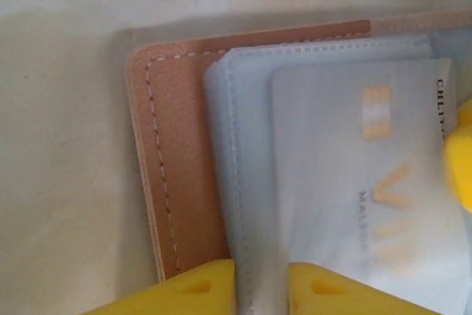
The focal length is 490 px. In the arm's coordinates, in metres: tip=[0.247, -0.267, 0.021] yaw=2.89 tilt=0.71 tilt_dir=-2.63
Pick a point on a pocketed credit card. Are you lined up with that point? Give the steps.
Pocketed credit card: at (370, 212)
Going straight down, the gripper lands at: (259, 286)
Offset right in the picture ≈ 0.026 m
Offset up in the picture ≈ 0.013 m
Picture right, in the arm's axes = (cos(yaw), sin(yaw)) = (cos(2.89), sin(2.89)) = (-0.969, 0.249)
Picture up, in the arm's axes = (-sin(yaw), cos(yaw)) = (-0.249, -0.969)
Move = offset right × picture right + offset up × picture up = 0.026 × (-0.969, 0.249) + 0.013 × (-0.249, -0.969) = (-0.028, -0.006) m
Target = tip + move = (0.247, -0.267) + (-0.028, -0.006) = (0.219, -0.273) m
Distance to move = √((-0.028)² + (-0.006)²) = 0.029 m
Lined up (within 0.02 m)? 0.029 ≥ 0.02, so no
